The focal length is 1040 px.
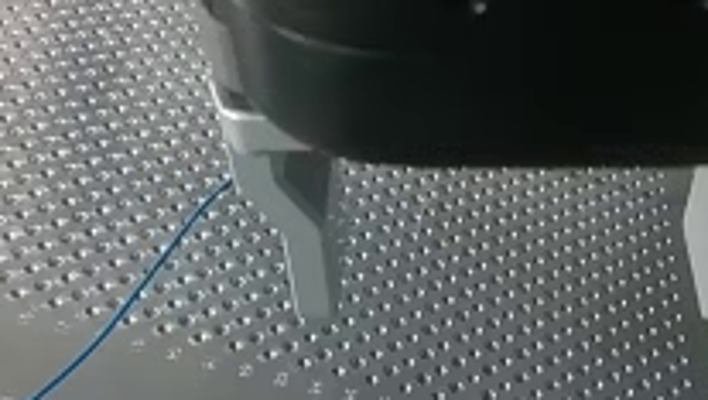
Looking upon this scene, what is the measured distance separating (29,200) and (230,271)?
12.6cm

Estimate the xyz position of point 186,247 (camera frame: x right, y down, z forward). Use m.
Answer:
(-0.102, 0.029, 0.643)

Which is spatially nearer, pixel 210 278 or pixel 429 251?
pixel 210 278

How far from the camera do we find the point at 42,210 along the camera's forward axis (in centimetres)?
63.7

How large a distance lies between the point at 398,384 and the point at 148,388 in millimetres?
135

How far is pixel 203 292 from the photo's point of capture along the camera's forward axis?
0.609 meters

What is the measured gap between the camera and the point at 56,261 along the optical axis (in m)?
0.588

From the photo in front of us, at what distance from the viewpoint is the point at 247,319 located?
1.971 ft

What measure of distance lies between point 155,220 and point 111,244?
0.143ft

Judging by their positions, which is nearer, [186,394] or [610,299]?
[186,394]

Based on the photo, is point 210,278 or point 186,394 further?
point 210,278

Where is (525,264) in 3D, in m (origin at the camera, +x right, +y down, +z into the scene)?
(0.117, 0.044, 0.703)

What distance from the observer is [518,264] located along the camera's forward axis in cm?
70.2

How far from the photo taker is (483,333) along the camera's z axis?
0.647 meters

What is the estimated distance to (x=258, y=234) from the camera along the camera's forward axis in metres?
0.660

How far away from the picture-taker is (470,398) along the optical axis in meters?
0.583

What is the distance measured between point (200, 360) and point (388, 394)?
0.336 feet
